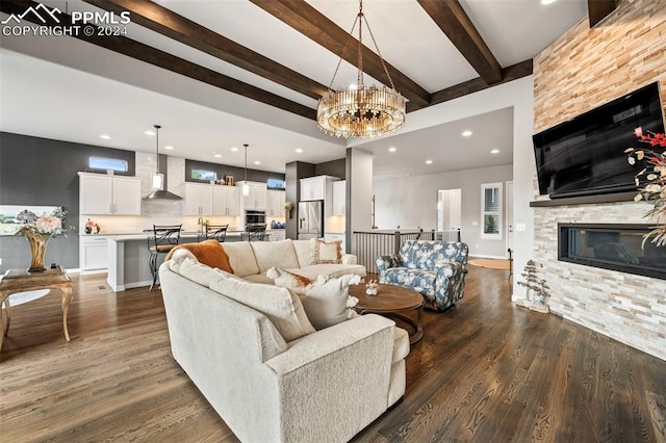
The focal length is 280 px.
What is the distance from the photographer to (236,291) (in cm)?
155

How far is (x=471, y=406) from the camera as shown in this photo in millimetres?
1873

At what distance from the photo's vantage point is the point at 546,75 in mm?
3715

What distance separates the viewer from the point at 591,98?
3160 millimetres

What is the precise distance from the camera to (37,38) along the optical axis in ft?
9.80

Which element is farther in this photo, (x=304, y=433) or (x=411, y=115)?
(x=411, y=115)

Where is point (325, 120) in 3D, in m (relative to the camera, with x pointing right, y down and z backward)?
(-0.09, -1.17, -3.23)

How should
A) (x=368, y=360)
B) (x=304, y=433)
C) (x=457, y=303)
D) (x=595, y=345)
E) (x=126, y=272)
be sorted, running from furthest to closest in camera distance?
1. (x=126, y=272)
2. (x=457, y=303)
3. (x=595, y=345)
4. (x=368, y=360)
5. (x=304, y=433)

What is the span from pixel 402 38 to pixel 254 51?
1.90 m

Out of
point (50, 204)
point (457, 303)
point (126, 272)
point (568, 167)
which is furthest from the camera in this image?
point (50, 204)

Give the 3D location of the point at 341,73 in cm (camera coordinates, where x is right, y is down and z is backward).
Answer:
(13, -222, -417)

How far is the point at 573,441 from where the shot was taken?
1.58 meters

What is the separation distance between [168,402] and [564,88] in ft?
17.0

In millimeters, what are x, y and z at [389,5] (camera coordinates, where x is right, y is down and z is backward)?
(587, -2235, -2887)

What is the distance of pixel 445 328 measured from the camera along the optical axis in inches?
126

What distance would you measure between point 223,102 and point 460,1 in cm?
340

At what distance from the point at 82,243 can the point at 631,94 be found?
9169 millimetres

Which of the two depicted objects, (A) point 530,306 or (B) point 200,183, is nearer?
(A) point 530,306

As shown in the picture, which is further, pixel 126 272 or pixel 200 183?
pixel 200 183

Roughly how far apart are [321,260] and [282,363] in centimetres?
346

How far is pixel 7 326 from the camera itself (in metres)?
2.99

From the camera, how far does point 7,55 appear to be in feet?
9.59

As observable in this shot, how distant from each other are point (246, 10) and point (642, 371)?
4.93m
